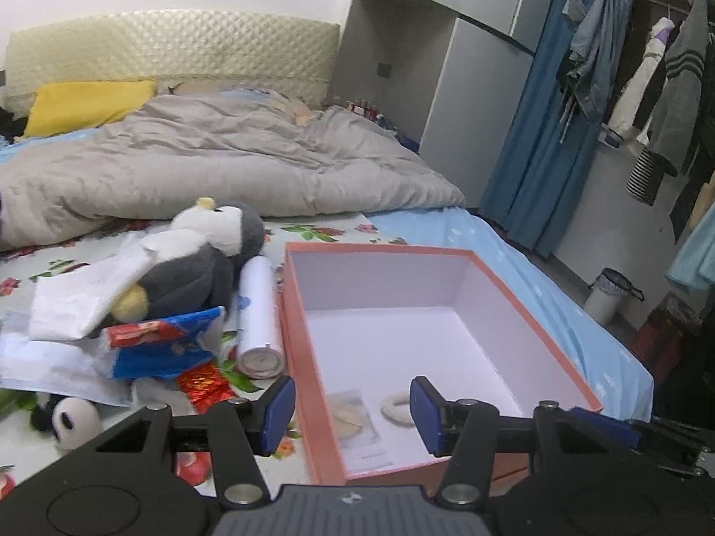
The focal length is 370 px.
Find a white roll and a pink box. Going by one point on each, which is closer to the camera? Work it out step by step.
White roll: at (260, 350), depth ≈ 41.7 cm
Pink box: at (369, 317), depth ≈ 57.5 cm
Compare the depths: 41.7 < 57.5
Closer to the camera: white roll
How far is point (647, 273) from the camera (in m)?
1.650
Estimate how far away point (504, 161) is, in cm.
220.3
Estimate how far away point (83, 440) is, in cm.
28.0
